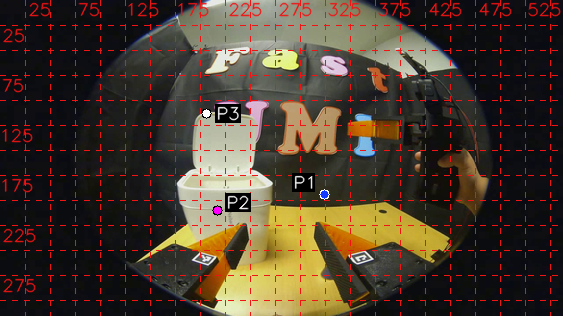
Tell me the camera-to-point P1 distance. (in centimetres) About 74.6 cm.
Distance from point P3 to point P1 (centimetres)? About 72.4 cm.
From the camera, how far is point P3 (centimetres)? About 33.5 cm.
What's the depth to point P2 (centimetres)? About 21.5 cm.
